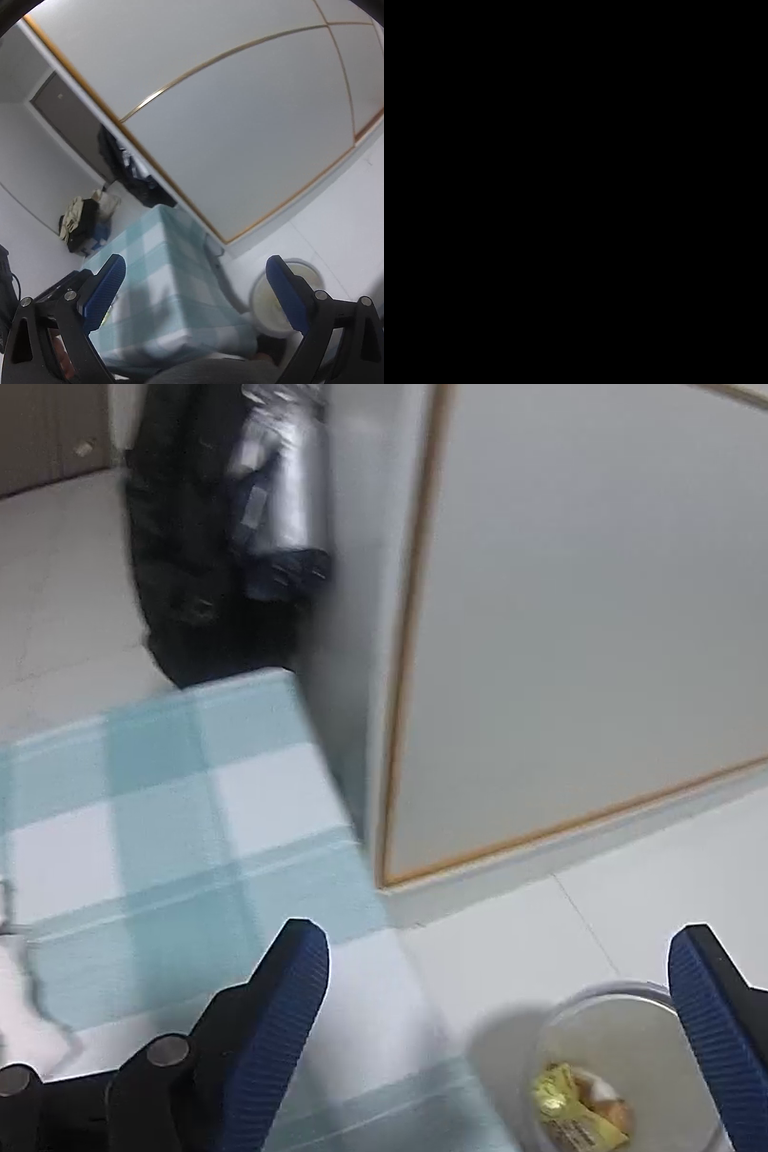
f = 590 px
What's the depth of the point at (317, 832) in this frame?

0.335m

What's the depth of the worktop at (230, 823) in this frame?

0.337m

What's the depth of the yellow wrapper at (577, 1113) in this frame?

0.544m

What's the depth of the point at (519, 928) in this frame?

0.762m

